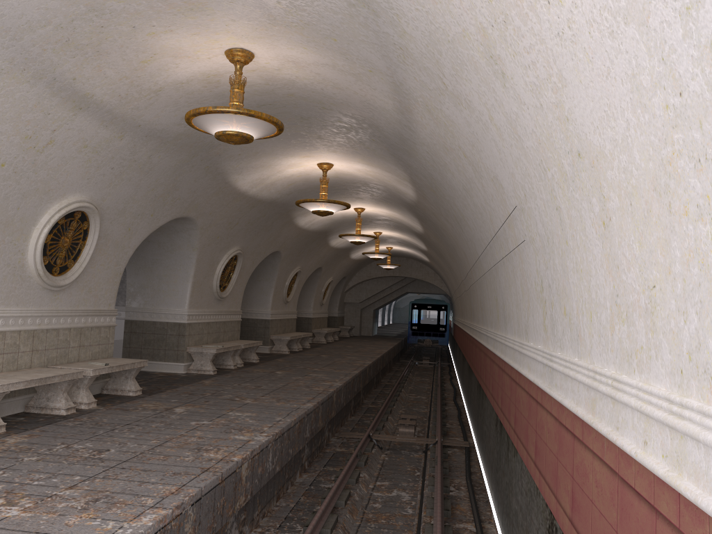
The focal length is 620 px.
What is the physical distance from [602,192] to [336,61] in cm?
421

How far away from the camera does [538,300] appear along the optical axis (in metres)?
4.20

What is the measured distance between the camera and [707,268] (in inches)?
60.7

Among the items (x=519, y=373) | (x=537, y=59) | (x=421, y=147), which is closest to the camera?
(x=537, y=59)

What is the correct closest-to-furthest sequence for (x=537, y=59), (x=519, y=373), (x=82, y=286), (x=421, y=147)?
(x=537, y=59), (x=519, y=373), (x=421, y=147), (x=82, y=286)

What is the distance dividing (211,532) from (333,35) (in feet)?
14.1

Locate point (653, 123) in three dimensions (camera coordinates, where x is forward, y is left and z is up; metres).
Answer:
(1.73, -0.83, 0.40)

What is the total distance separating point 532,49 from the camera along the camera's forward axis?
2599 mm

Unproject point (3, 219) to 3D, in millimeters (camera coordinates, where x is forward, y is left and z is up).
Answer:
(6670, 3810, 515)

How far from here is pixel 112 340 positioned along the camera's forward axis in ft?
30.6

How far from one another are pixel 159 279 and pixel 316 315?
41.8 ft

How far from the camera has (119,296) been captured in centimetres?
1227

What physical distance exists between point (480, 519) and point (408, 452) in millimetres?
3909

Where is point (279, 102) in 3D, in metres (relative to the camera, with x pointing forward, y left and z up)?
(7.91, 0.98, 2.11)

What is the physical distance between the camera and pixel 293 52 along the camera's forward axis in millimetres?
6185

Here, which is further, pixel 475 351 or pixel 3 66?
pixel 475 351

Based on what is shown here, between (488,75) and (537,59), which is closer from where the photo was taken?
(537,59)

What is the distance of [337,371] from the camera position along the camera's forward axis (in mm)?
13720

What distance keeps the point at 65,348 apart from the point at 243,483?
12.5 feet

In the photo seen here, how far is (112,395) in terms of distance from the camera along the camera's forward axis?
8906 millimetres

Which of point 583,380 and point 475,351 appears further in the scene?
point 475,351

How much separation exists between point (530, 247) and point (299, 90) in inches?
165

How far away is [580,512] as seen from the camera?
2.92m
